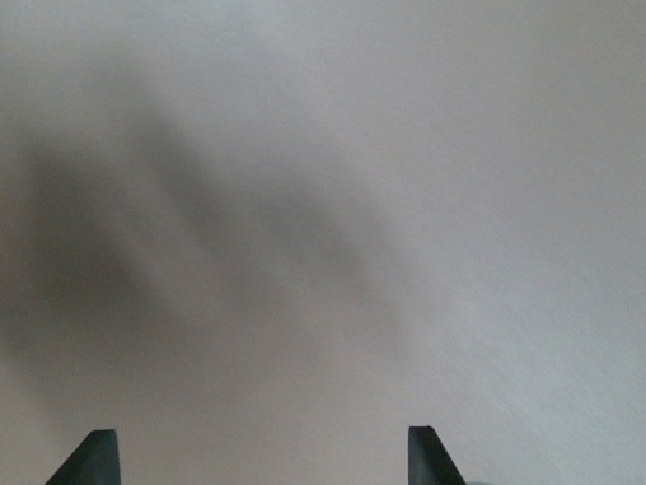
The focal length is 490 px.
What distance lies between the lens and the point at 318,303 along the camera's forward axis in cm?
33.1

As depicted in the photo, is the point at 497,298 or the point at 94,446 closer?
the point at 94,446

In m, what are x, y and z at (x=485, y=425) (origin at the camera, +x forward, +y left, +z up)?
(0.311, -0.102, -0.115)

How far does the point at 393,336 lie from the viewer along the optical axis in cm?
32.3

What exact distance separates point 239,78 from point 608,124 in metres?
0.240

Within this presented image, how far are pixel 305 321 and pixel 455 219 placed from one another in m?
0.119

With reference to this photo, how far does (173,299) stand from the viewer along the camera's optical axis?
34.8 cm

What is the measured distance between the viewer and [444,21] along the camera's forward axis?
0.328 m

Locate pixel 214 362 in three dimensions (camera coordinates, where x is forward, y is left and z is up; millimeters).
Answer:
(341, 77, -84)

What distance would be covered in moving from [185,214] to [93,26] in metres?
0.165

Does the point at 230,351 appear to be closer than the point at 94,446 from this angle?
No

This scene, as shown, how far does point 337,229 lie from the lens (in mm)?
332

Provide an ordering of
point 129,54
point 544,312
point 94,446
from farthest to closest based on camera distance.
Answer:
point 129,54
point 544,312
point 94,446

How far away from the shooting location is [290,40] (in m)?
0.344

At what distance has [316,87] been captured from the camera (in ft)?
1.113

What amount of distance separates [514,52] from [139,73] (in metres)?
0.261

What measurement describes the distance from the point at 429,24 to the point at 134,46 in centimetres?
21.3

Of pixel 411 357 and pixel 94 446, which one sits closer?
pixel 94 446

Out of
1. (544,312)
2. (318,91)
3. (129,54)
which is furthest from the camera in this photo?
(129,54)

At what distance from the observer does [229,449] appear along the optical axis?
336 millimetres

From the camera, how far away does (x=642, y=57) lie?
30.9 cm

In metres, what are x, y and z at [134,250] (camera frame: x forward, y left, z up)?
(0.354, 0.139, -0.006)

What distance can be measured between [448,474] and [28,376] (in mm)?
358
